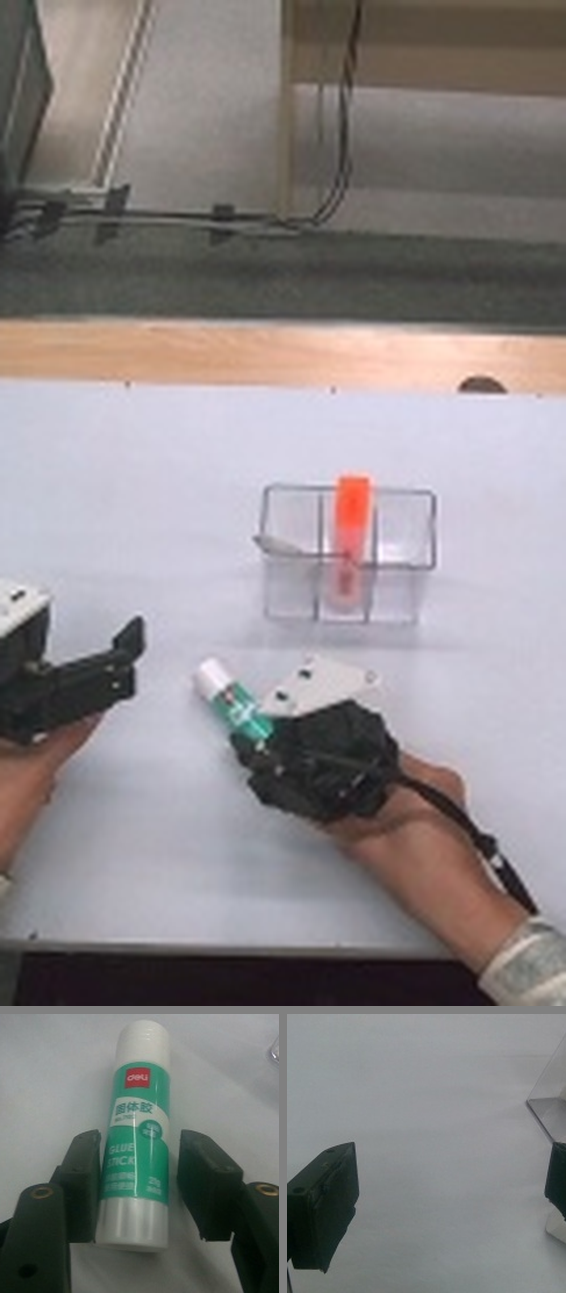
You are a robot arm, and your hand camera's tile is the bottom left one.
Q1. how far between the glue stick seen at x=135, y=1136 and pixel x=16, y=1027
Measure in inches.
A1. ~4.4 inches

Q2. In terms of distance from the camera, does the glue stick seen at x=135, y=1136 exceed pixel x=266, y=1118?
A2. no

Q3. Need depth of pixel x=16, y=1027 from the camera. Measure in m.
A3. ~0.141 meters

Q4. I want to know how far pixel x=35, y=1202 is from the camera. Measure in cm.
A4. ~6.1 centimeters

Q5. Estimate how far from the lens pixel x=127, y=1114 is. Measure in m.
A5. ~0.093 meters

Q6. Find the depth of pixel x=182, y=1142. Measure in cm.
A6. ~9.2 centimeters

